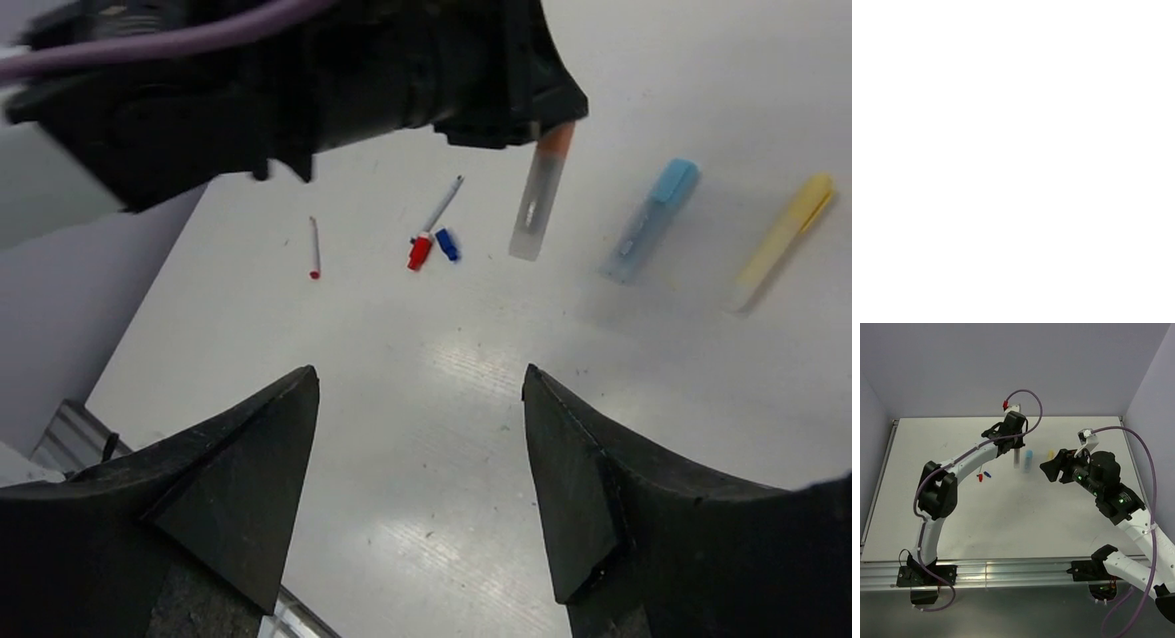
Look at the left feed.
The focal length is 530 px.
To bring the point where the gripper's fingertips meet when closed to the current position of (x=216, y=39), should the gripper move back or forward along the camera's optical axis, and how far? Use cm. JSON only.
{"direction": "forward", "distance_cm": 3.4}

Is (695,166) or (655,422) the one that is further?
(695,166)

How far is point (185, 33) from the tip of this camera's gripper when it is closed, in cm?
14.7

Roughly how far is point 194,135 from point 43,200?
0.215 ft

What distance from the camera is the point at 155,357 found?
0.69 meters

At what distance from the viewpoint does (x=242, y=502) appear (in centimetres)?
9.4

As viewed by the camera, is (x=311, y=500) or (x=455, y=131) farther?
(x=311, y=500)

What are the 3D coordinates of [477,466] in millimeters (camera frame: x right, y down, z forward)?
(34, 125, 435)

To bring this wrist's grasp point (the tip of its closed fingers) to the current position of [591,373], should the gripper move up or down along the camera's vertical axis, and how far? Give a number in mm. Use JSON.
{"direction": "down", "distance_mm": 28}

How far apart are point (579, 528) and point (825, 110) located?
468mm

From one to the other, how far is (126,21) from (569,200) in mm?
375

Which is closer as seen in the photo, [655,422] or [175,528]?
[175,528]

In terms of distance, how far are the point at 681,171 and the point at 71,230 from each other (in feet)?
2.41

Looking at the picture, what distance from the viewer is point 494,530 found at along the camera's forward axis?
0.41 metres

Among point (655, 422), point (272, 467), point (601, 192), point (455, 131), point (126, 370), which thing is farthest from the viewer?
point (126, 370)

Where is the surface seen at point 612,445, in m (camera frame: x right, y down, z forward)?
(0.030, 0.022, 0.089)

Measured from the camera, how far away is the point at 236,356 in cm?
61.6

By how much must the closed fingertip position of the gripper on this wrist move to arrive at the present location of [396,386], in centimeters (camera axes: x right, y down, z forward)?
(-3.3, 4.8, 35.0)

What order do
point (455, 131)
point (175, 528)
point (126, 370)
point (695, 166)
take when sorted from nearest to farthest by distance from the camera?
point (175, 528) → point (455, 131) → point (695, 166) → point (126, 370)

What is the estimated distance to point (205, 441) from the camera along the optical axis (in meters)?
0.09

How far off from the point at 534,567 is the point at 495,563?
0.03 m

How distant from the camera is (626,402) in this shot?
1.309 ft

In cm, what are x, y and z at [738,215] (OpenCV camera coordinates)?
(23.9, -7.9, 40.9)

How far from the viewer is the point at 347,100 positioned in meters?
0.22

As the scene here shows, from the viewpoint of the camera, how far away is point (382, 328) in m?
0.53

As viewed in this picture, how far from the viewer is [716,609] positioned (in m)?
0.05

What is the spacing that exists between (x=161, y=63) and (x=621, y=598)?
0.21 m
